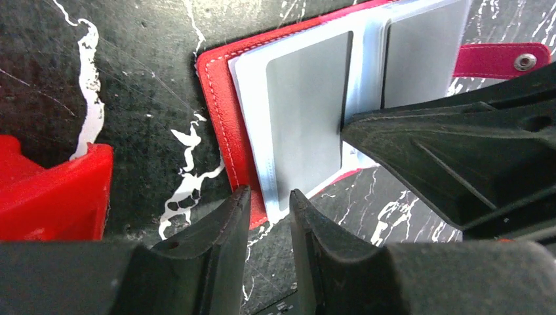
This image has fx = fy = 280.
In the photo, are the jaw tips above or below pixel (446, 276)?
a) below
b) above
b
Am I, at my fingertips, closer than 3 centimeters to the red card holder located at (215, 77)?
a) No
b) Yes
a
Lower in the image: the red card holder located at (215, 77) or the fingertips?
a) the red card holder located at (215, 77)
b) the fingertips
b
